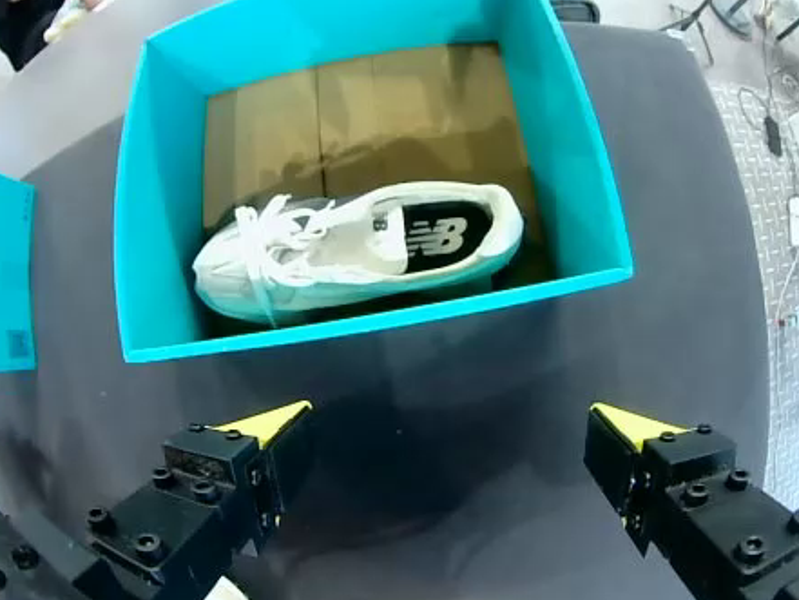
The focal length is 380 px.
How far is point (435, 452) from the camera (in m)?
0.345
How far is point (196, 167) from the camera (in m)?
0.338
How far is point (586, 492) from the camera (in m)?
0.349
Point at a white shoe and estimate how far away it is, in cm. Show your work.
Position in the image: (363, 249)
Opposite edges: (348, 198), (369, 301)
Size in the image = sqrt((369 - 348)^2 + (301 - 198)^2) = 105 px
Real size: about 7.5 cm
Depth = focal length * real size / size in the image = 380 * 7.5 / 105 = 27.1 cm
